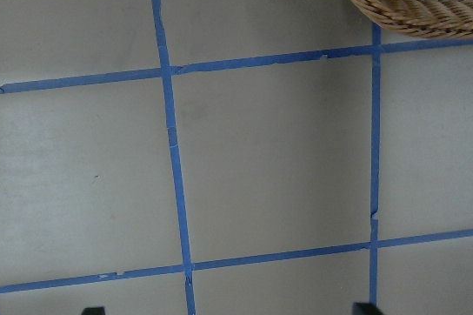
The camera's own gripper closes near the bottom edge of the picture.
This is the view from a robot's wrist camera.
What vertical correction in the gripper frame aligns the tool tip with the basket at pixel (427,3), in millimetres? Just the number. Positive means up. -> 199
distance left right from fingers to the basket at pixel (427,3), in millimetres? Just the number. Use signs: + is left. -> -226
